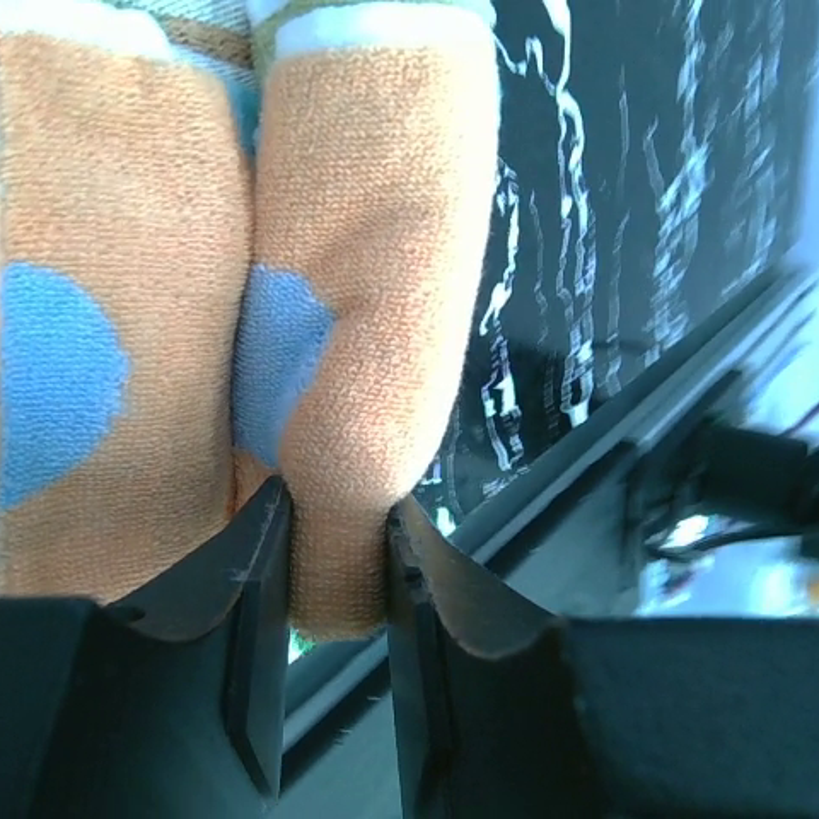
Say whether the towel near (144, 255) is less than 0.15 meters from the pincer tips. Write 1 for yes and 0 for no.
1
